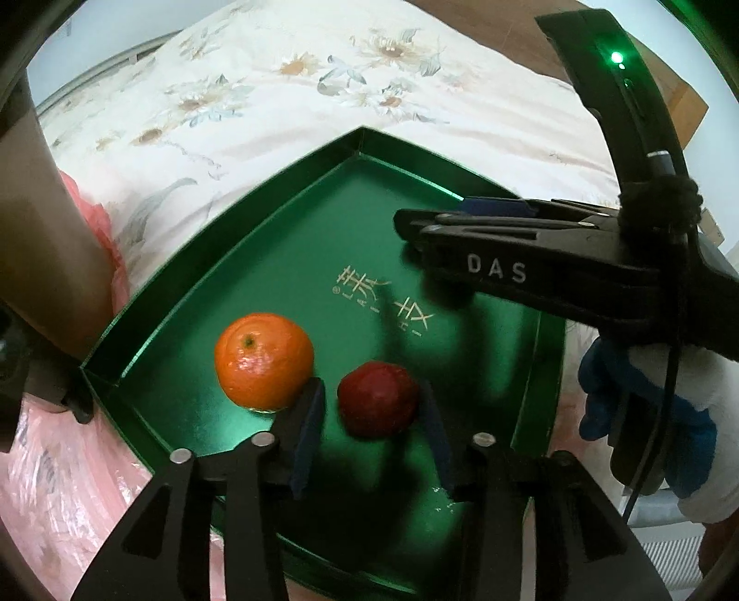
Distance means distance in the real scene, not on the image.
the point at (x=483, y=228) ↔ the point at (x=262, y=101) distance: 37 centimeters
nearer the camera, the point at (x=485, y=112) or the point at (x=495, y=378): the point at (x=495, y=378)
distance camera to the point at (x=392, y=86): 36 centimeters
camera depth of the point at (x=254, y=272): 17 centimeters
